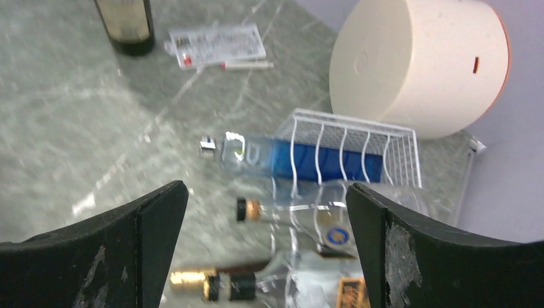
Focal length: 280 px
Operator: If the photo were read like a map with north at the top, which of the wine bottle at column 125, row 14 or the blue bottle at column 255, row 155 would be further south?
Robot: the blue bottle
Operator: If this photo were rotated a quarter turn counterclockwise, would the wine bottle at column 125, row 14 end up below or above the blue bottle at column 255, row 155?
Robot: below
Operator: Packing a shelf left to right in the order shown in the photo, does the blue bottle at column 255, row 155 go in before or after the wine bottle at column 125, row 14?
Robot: after
